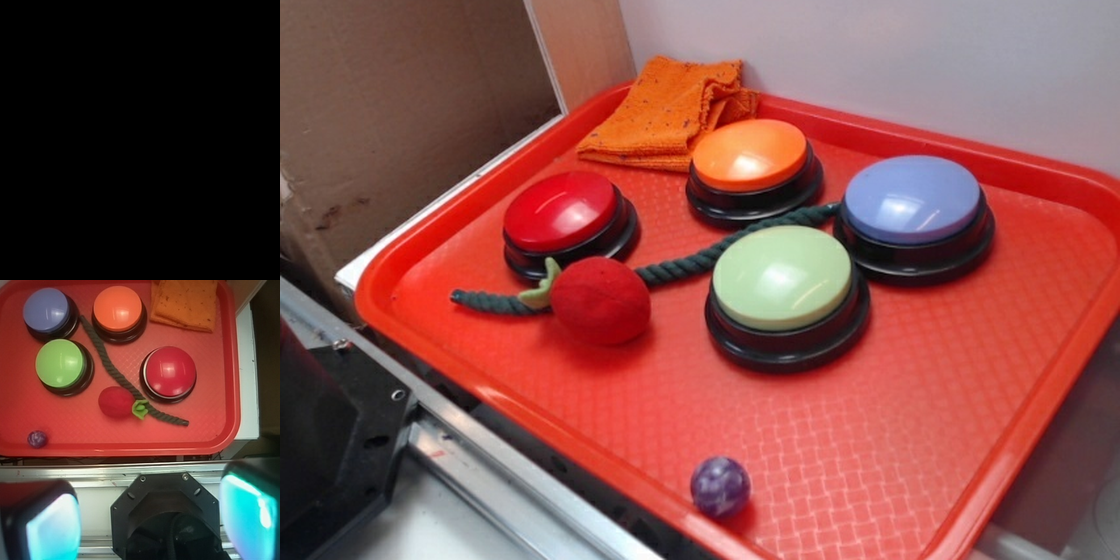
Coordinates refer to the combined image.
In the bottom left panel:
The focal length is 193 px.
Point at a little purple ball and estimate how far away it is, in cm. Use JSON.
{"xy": [37, 438], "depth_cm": 27.4}
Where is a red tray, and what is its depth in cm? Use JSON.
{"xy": [230, 367], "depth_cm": 30.2}
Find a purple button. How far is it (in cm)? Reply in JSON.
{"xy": [46, 310], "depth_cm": 26.7}
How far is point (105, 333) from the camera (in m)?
0.289
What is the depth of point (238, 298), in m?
0.293
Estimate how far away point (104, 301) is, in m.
0.274
